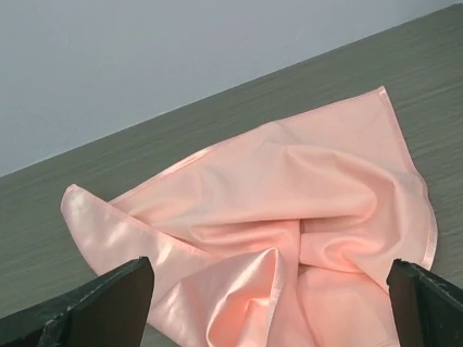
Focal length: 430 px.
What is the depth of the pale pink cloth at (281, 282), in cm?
38.3
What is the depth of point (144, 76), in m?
0.563
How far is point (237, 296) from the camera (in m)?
0.345
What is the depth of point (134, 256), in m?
0.474
